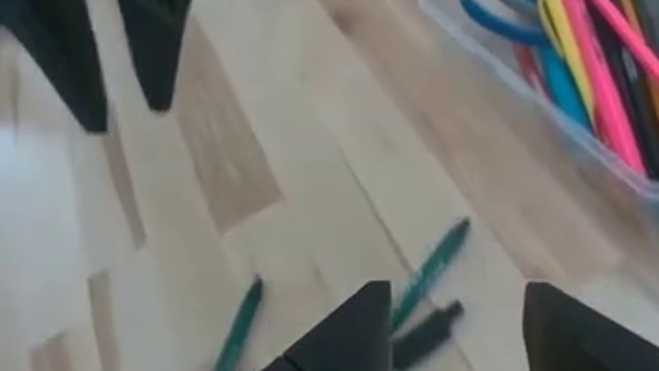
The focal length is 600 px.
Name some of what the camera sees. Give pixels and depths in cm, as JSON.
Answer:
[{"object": "blue-handled scissors", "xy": [504, 0], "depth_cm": 35.6}]

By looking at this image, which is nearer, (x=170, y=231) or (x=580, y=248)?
(x=580, y=248)

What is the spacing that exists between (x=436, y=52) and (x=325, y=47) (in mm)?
86

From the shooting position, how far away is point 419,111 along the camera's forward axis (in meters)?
0.365

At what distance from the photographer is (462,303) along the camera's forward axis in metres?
0.285

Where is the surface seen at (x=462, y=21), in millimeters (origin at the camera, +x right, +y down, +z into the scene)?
(89, -110, 397)

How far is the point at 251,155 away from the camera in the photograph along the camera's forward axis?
400mm

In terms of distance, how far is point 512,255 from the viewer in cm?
28.8

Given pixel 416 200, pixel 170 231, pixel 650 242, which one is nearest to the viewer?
pixel 650 242

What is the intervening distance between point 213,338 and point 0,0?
0.608 feet

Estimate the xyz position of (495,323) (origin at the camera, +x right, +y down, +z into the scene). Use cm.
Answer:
(7.8, 6.5, 27.2)

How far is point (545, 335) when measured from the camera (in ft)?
0.291

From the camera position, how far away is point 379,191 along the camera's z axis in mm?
343

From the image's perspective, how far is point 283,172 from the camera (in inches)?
14.97

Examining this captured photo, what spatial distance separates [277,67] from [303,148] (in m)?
0.086

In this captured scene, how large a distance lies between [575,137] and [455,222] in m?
0.075

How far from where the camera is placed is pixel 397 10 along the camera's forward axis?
1.403ft

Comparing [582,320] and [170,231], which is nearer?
[582,320]
